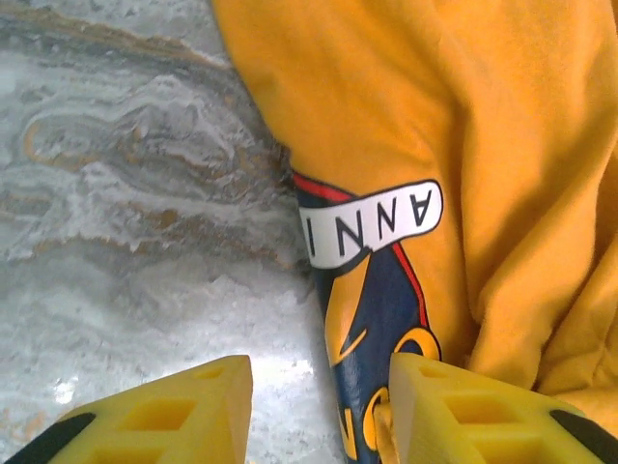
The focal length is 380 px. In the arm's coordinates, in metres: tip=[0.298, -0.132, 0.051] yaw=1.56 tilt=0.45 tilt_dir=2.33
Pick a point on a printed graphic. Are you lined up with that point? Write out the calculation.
Printed graphic: pixel (372, 300)
Where the gripper would land: (281, 321)
Gap right in the picture ~ 0.026 m
Gap up in the picture ~ 0.009 m
Picture right, in the arm's axes = (cos(yaw), sin(yaw)) = (cos(1.56), sin(1.56)) = (0.011, 1.000)
Picture up, in the arm's axes = (-sin(yaw), cos(yaw)) = (-1.000, 0.011)
Move = gap right * picture right + gap up * picture up = 0.026 * (0.011, 1.000) + 0.009 * (-1.000, 0.011) = (-0.009, 0.026) m
New position = tip + move = (0.298, -0.132) + (-0.009, 0.026) = (0.289, -0.106) m
Distance to move = sqrt((-0.009)**2 + 0.026**2) = 0.028 m
Lined up (within 0.02 m)? 0.028 >= 0.02, so no
